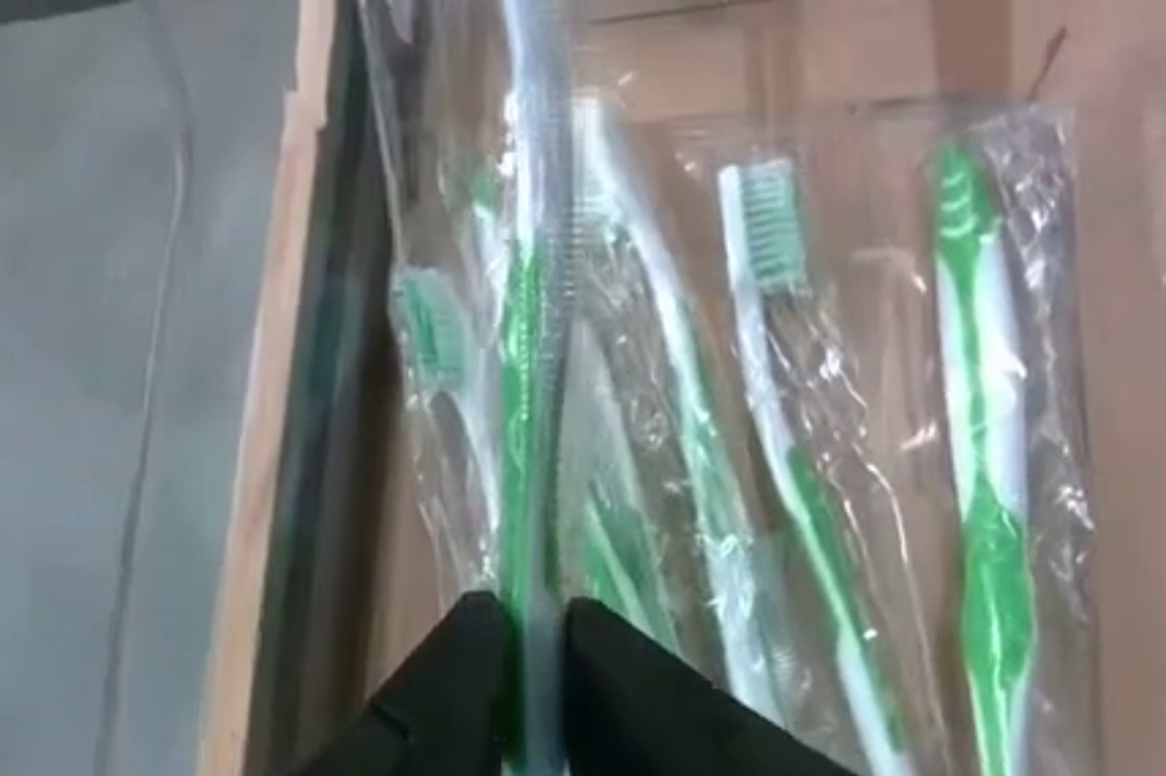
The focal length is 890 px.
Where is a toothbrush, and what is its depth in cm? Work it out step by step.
Position in the image: (976, 298)
Edge pixels: (956, 486), (1024, 481)
Apparent size = √((1024 - 956)² + (486 - 481)²) = 68 px
True size ≈ 1.3 cm
Distance = focal length × true size / apparent size = 890 × 1.3 / 68 = 17.0 cm
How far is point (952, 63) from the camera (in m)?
0.190
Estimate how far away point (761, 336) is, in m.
0.185
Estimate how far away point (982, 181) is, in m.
0.182
